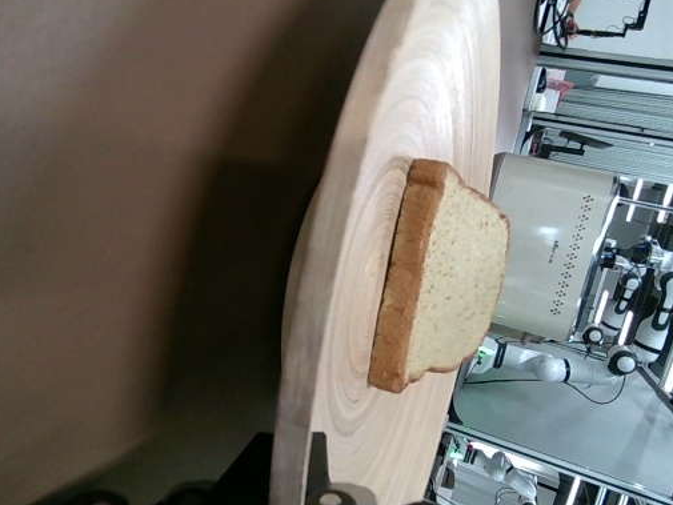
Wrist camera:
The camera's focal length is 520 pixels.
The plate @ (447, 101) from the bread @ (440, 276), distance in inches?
2.8 in
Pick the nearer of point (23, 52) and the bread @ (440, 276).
point (23, 52)
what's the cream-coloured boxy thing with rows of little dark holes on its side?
It looks like a toaster.
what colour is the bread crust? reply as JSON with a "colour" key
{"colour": "brown"}
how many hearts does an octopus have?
three
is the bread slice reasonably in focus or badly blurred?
It's reasonably in focus, with the crust and speckles visible.
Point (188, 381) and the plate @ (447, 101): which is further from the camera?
the plate @ (447, 101)
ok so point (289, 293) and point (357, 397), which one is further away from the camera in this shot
point (357, 397)
